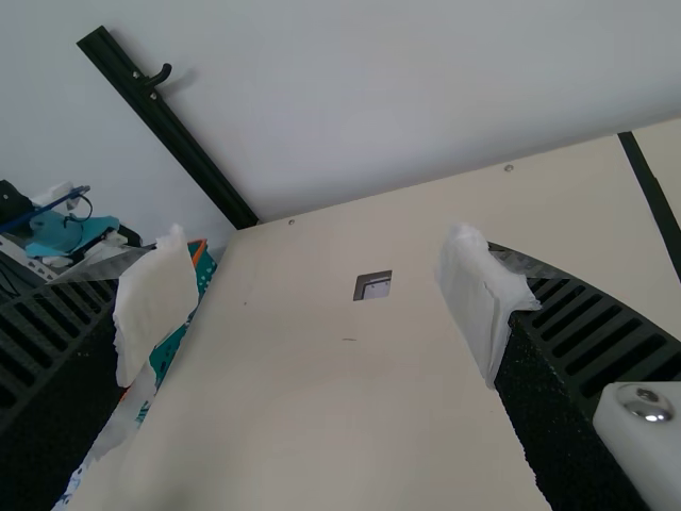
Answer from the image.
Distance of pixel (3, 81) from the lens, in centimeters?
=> Roughly 83.6 cm.
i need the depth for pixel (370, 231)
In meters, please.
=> Estimated at 0.750 m.
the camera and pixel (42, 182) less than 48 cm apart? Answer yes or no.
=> No.
